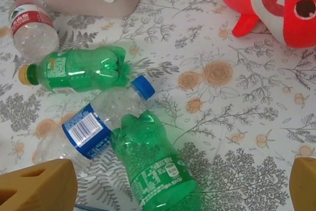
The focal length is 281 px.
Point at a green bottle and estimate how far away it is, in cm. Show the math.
Location: (156, 173)
Opposite edges: (132, 191), (184, 165)
Size in pixels = √((184 − 132)² + (191 − 165)²) = 58 px
Physical size ≈ 5.7 cm
Depth = focal length × physical size / size in pixels = 281 × 5.7 / 58 = 27.6 cm
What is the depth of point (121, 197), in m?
0.33
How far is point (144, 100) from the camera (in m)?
0.35
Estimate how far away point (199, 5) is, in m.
0.45
